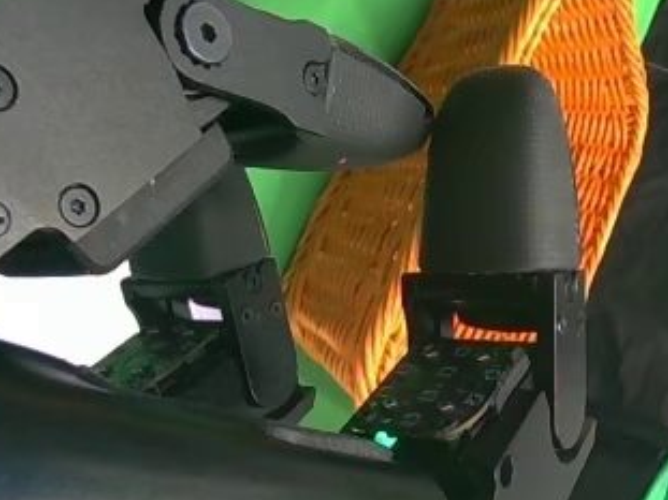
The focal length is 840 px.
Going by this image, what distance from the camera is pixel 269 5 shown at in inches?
14.17

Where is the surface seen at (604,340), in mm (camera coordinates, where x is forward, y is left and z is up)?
(907, -304, -101)

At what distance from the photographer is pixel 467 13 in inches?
16.36

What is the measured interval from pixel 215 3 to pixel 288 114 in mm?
21

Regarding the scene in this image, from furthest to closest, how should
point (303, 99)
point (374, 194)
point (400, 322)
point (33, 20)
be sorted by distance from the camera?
1. point (374, 194)
2. point (400, 322)
3. point (303, 99)
4. point (33, 20)

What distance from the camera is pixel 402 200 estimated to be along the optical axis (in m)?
0.372

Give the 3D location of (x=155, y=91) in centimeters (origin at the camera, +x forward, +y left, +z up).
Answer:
(11.3, 2.2, 2.0)

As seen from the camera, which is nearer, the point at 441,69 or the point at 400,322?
the point at 400,322

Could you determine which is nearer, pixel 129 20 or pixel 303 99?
pixel 129 20

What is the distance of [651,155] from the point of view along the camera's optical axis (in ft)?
3.314

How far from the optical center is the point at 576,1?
18.11 inches

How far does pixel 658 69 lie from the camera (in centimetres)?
105.6

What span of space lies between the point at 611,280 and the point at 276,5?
0.689 metres

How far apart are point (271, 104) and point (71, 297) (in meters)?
0.200

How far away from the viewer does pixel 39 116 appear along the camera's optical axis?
100mm

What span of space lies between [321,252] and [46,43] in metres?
0.299

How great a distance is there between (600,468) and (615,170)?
0.463 metres

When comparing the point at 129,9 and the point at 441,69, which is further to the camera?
the point at 441,69

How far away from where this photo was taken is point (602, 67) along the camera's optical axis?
0.504 meters

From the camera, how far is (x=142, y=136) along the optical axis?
11.1 centimetres

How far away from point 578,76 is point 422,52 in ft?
0.465

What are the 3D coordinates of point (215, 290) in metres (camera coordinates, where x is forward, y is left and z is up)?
(0.165, 0.022, -0.008)

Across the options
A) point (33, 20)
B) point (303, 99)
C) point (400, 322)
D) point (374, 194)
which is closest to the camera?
point (33, 20)
